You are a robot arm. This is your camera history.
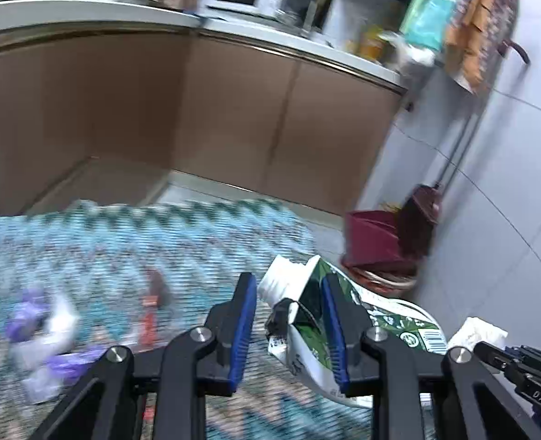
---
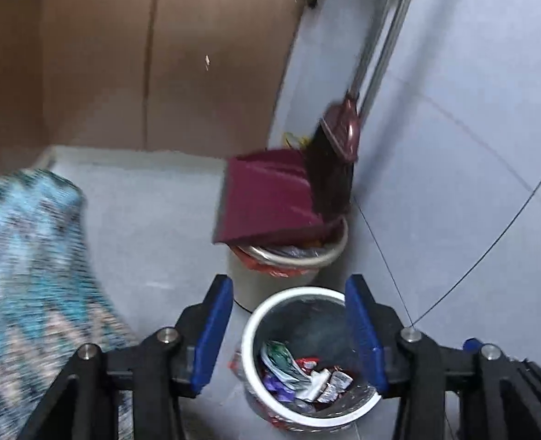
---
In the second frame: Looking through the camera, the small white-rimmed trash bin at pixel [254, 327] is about 42 centimeters away.
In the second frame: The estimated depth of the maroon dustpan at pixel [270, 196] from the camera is 59 centimeters.
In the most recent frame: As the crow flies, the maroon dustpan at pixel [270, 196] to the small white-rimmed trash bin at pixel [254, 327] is 28 centimeters.
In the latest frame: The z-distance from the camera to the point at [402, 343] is 7 centimeters.
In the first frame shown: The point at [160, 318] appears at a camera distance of 30 centimeters.
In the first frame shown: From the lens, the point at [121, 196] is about 86 centimeters away.
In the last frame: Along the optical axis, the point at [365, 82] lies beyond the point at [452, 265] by 8 centimeters.
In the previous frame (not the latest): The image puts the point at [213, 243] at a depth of 43 centimeters.
